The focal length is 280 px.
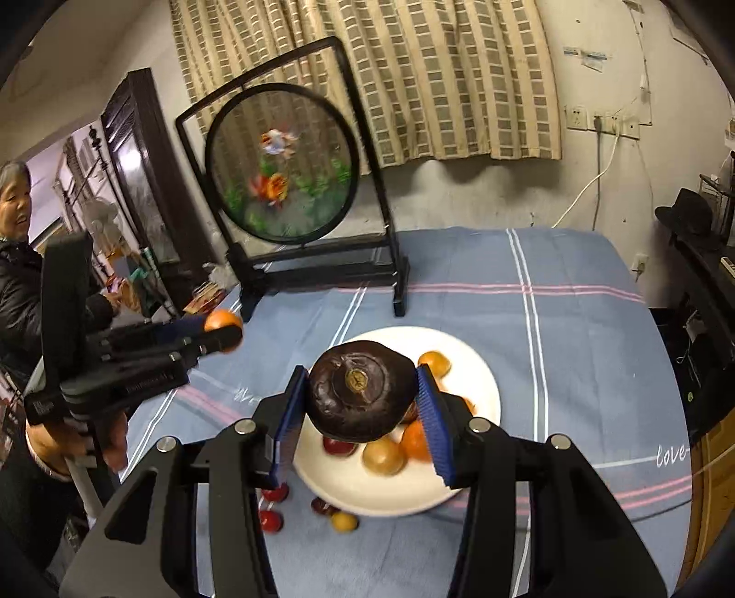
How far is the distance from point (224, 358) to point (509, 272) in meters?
0.552

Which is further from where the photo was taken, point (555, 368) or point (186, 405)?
point (186, 405)

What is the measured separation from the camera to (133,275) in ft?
4.648

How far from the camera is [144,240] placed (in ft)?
4.811

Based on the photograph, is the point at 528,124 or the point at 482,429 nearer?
the point at 482,429

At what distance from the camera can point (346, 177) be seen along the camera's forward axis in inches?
16.24

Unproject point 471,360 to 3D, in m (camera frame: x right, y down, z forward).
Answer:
(0.135, 0.075, 0.330)

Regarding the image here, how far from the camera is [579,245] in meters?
0.447

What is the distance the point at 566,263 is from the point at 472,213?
67.1 cm

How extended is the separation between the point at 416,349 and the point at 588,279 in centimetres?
33.1

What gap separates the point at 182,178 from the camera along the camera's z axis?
1.266 meters

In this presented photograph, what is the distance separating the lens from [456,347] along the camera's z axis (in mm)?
352

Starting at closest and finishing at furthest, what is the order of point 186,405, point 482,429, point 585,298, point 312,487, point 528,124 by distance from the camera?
point 482,429 → point 312,487 → point 585,298 → point 186,405 → point 528,124

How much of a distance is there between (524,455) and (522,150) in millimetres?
931

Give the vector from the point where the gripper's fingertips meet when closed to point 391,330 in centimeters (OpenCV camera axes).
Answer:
(3.8, 0.7, 27.4)

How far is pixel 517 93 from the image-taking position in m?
0.585

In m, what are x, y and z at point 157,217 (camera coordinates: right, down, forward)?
(-1.215, -0.489, 1.290)

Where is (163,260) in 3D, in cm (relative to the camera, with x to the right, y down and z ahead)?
(-134.3, -26.6, 153.5)

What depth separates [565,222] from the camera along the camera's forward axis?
84.2cm

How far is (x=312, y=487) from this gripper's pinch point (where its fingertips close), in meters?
0.207

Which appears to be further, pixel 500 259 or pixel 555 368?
pixel 500 259

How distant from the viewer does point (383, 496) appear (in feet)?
0.812

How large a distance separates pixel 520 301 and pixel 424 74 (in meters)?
0.748

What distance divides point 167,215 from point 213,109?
2.087 ft

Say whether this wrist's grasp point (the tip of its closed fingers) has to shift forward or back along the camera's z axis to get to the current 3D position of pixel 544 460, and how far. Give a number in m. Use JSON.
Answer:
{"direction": "back", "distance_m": 0.070}

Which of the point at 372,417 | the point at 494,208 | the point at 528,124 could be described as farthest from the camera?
the point at 494,208

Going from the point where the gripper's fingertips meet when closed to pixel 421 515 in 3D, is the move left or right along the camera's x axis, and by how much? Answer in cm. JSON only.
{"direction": "right", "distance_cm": 5.8}
